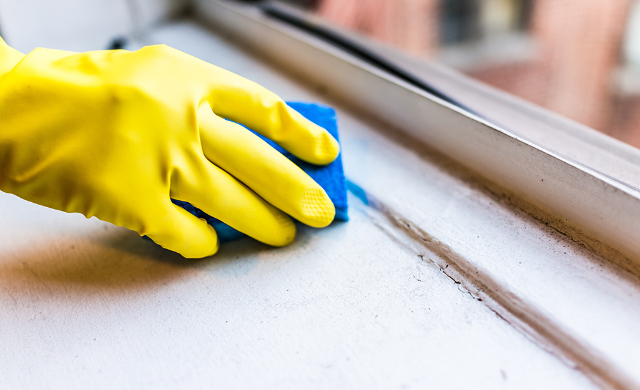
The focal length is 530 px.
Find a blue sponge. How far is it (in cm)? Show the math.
Pixel: (316, 172)
Edge pixels: (213, 228), (339, 141)
Size in the image = √((339 − 213)² + (228 − 141)²) = 153 px
Actual size ≈ 8.0 cm
Depth = focal length × actual size / size in the image = 530 × 8.0 / 153 = 27.7 cm
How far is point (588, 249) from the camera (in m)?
0.243
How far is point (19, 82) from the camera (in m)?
0.233
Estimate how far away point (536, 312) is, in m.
0.224
